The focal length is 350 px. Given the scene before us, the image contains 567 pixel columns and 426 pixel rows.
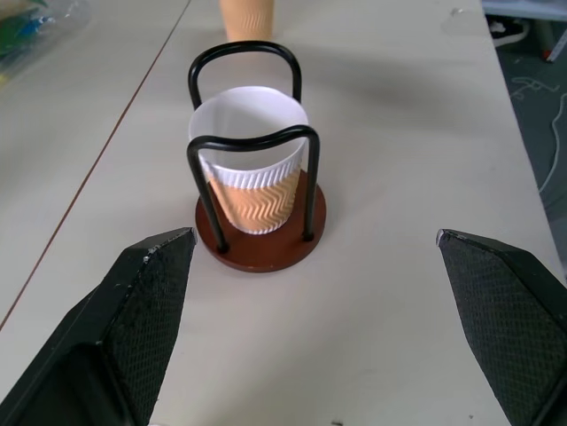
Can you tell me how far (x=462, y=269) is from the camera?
0.294ft

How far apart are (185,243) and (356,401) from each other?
16.2 cm

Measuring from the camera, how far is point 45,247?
10.03 inches

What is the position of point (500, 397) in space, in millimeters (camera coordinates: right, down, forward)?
(47, 39, 74)

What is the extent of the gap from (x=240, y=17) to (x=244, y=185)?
234 millimetres

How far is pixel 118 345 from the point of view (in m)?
0.059

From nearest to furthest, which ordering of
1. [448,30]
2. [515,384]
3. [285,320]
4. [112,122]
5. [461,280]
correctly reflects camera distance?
1. [515,384]
2. [461,280]
3. [285,320]
4. [112,122]
5. [448,30]

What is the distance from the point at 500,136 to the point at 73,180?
1.248 feet

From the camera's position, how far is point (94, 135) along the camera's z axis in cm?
31.5

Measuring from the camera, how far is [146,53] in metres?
0.381

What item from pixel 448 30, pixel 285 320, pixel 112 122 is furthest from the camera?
pixel 448 30

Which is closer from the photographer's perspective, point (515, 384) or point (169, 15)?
point (515, 384)

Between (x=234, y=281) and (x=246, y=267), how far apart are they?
0.013 metres

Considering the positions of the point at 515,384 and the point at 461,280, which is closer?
the point at 515,384

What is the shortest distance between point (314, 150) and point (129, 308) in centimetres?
13.6

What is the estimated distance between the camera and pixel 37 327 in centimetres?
22.4

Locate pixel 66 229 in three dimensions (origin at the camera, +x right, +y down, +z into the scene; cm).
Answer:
(-16.4, 1.1, 26.3)

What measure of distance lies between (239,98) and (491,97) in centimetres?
28.3

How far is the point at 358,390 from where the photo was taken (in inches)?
8.05

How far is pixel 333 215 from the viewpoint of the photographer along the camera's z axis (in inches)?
10.63

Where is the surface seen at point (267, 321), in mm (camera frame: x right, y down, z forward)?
(-10, 69, 225)

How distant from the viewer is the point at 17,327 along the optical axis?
8.82 inches

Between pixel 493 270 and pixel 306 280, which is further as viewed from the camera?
pixel 306 280
